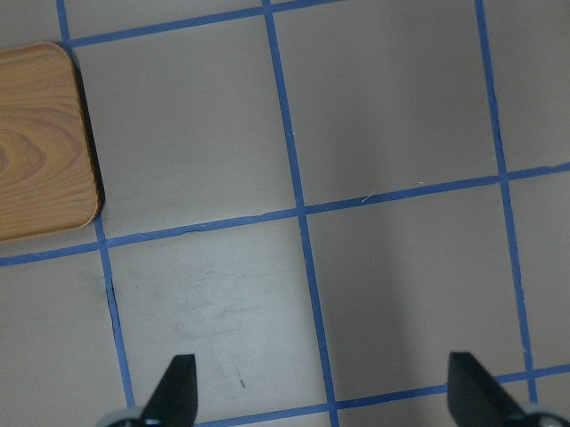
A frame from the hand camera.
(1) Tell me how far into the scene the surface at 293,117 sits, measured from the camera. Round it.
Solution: It's about 49 cm away.
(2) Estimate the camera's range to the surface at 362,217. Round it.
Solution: Maybe 49 cm.
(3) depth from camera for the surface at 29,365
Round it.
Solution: Maybe 50 cm.
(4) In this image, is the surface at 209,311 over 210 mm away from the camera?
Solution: yes
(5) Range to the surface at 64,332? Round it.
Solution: Depth: 50 cm.
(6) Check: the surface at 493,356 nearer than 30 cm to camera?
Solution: no
